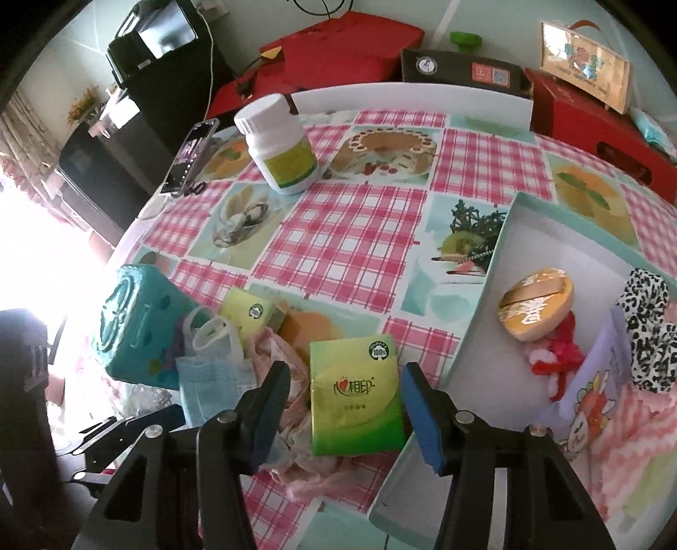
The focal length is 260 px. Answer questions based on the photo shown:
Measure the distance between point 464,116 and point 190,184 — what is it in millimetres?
416

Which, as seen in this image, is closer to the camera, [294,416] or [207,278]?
[294,416]

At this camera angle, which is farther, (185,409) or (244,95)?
(244,95)

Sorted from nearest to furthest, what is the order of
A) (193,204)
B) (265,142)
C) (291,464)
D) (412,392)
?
(412,392), (291,464), (265,142), (193,204)

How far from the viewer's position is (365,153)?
255 millimetres

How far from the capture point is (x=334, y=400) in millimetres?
121

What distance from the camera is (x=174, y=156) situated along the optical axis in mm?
501

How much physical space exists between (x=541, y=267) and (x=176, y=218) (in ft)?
1.369

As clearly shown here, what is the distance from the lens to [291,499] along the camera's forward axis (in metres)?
0.125

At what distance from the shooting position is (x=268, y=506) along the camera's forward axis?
12.4 centimetres

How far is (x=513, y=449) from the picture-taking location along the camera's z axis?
5.7 centimetres

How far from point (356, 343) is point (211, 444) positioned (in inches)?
3.51

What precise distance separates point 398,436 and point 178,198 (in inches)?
16.68

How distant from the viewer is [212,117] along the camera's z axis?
465mm

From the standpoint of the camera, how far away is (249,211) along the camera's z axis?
0.860ft

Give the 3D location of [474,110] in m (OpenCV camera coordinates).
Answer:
(0.186, -0.266, 0.261)

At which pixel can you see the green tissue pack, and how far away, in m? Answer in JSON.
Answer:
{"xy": [356, 398], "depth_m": 0.121}

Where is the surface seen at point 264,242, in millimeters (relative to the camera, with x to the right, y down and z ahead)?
(-72, -52, 227)
